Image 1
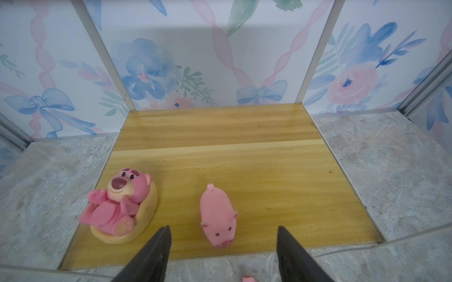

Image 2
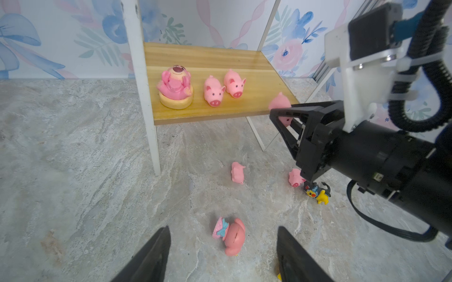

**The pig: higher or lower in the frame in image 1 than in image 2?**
lower

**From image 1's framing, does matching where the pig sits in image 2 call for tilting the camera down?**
yes

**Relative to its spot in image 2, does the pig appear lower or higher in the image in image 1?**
lower

